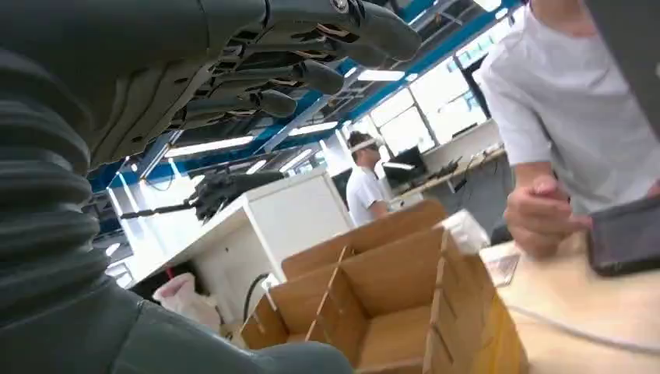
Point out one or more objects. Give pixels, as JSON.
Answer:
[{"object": "box", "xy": [389, 288]}]

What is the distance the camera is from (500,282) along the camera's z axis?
0.370 m

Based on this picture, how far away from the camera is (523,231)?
36.2 centimetres

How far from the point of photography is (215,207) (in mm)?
637
